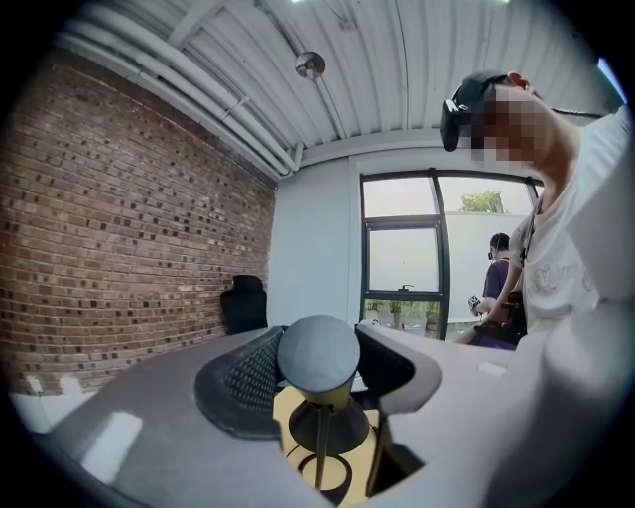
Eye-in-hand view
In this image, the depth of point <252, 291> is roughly 1.38 meters.
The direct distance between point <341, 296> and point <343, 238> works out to 0.63 meters.
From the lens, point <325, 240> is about 1.73 meters away.
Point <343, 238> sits 1.65 meters from the camera.
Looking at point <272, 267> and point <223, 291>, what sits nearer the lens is point <223, 291>.
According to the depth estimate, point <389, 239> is 1.69 meters from the camera.
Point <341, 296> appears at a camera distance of 1.58 meters.
